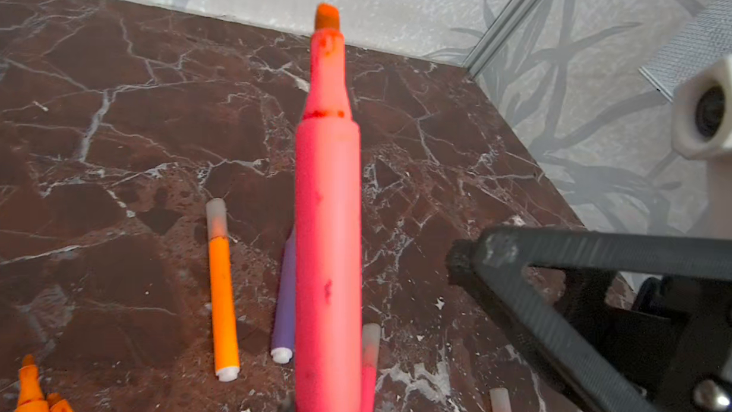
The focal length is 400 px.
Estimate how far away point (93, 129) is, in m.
0.326
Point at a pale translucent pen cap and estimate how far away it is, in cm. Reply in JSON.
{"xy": [216, 208], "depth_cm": 32.4}
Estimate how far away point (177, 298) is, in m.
0.281
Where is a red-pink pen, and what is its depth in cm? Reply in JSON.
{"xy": [327, 344], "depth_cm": 8.5}
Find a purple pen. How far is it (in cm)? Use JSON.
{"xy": [283, 337], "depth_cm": 28.8}
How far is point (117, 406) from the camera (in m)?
0.231
